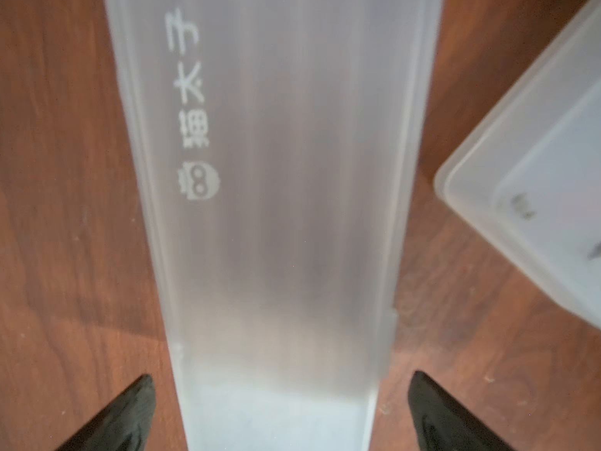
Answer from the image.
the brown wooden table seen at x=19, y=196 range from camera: 10.0 cm
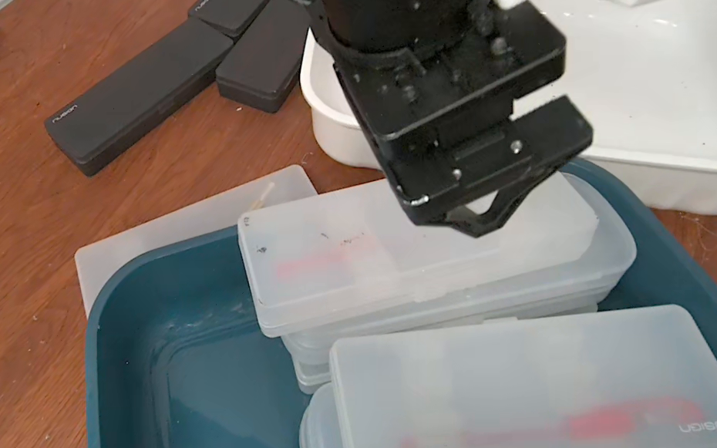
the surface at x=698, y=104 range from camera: 52.6 cm
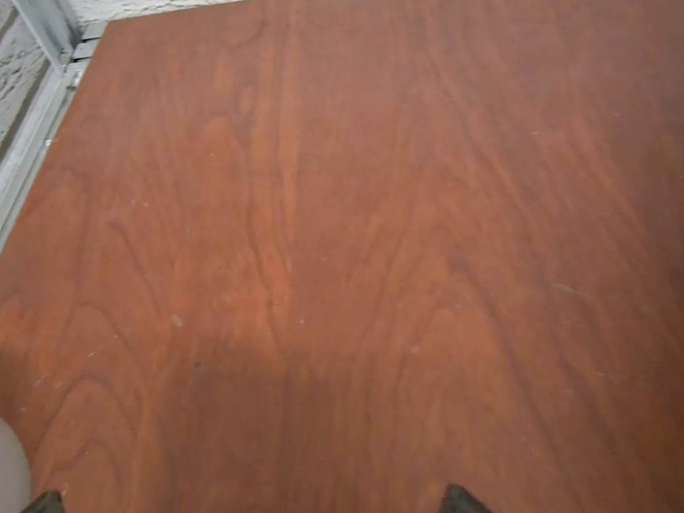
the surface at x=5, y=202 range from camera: 24.2 cm
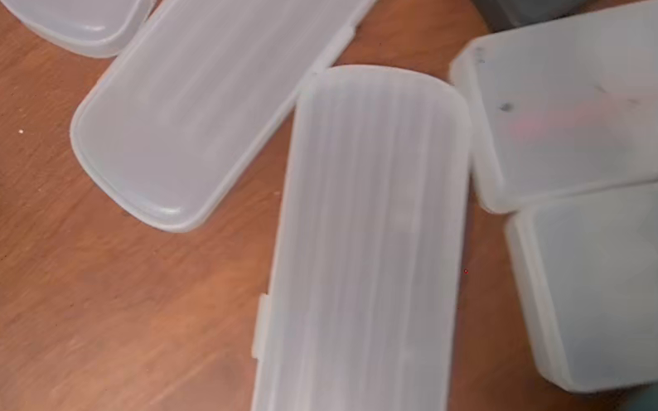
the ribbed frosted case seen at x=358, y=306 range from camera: 24.1 cm
